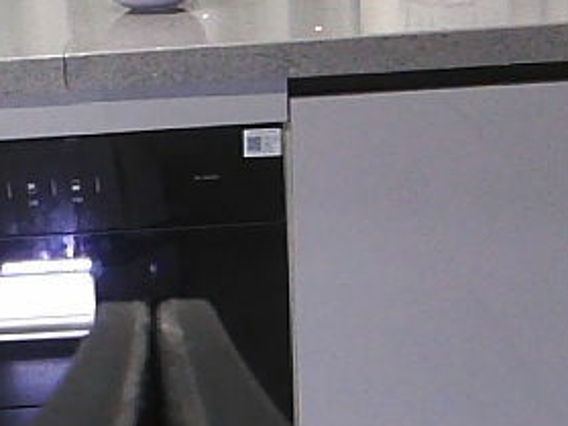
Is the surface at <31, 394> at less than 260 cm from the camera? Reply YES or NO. YES
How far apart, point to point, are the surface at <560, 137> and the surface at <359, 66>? around 22 cm
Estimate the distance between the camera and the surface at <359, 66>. around 101 cm
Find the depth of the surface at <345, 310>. around 113 cm
